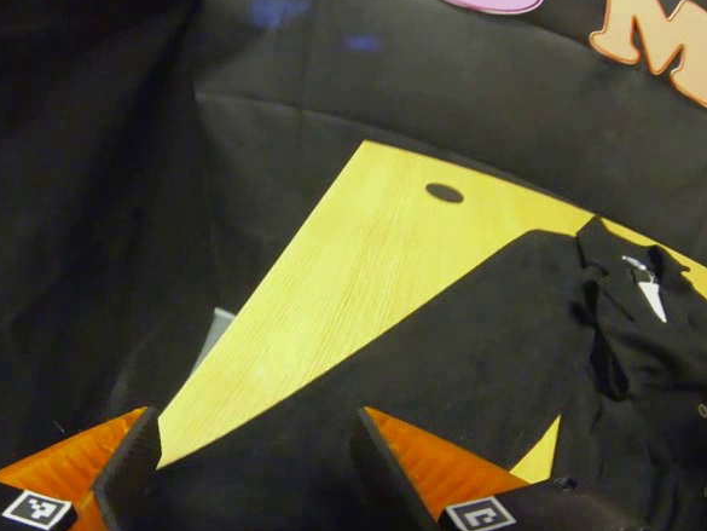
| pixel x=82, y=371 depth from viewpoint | 0.442 m |
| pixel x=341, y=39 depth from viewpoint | 0.618 m |
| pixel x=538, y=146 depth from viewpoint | 0.651 m |
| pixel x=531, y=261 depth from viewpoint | 0.361 m |
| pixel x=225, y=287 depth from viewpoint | 1.052 m |
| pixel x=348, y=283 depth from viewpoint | 0.287 m |
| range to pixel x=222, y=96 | 0.686 m |
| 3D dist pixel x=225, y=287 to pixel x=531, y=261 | 0.885 m |
